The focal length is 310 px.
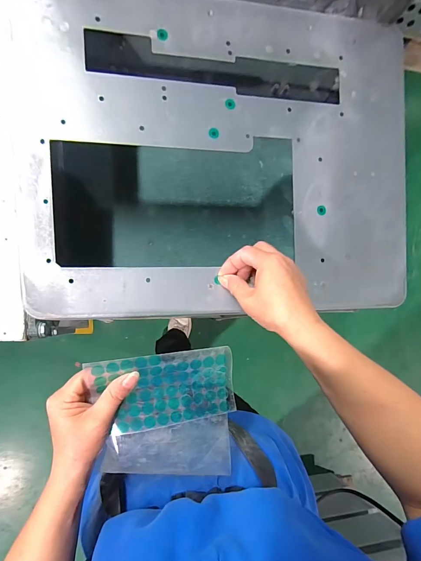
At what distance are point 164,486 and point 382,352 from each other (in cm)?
126.9

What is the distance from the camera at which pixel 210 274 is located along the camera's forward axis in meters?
0.354

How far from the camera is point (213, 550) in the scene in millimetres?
185

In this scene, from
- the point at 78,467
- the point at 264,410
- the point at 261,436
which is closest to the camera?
the point at 78,467

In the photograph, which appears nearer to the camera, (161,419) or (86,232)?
(161,419)

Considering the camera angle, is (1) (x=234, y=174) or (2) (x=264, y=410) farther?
(2) (x=264, y=410)

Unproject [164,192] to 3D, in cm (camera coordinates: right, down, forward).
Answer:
(-7.5, -12.8, 49.3)

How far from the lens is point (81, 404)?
24.6 cm

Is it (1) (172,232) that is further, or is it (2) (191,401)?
(1) (172,232)

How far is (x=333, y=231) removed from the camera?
0.403m

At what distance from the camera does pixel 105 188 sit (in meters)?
0.465

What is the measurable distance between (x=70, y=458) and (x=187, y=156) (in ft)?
1.445

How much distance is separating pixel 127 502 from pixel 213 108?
45.8 cm

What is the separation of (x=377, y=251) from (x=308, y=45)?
254mm

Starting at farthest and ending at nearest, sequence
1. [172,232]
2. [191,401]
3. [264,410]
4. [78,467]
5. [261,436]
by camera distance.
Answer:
[264,410], [172,232], [261,436], [191,401], [78,467]

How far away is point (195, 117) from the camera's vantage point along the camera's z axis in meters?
0.375

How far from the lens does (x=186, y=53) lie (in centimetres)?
38.6

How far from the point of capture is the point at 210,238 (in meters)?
0.498

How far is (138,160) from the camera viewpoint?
1.597 ft

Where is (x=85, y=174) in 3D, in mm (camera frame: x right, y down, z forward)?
(-183, -147, 457)

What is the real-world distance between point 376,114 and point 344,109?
1.62 inches

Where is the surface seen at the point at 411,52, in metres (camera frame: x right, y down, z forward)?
(0.792, -0.885, 1.505)

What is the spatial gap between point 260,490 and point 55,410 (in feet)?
0.700
